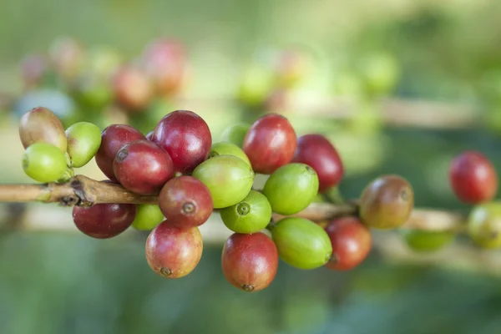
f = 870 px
Query: quick q: the green coffee cherry at 301,243 under 30 cm from the cam? Return a boolean.
Result: true
Query: Can you tell how far the spot at 175,204 is from the camera? Answer in a sentence.
Result: The depth is 20.8 cm.
Query: How far from the camera would you say the unripe green berry at 44,163 is? Answer in a sentence.
Result: The unripe green berry at 44,163 sits about 20.4 cm away.
Query: Less than 10 cm between the lens and the red coffee cherry at 103,219? Return a boolean.
Result: false
Query: Is the cluster of coffee cherries at 220,190 nearer to the point the photo was taken from than the spot at 377,186? Return a boolean.
Result: true
Query: From this vantage point, how far off is the spot at 164,230? Tell me briefly.
Result: Close to 21.8 cm.
Query: From the camera, how far is the spot at 33,127? Tell me briefly.
Result: About 21.1 cm.
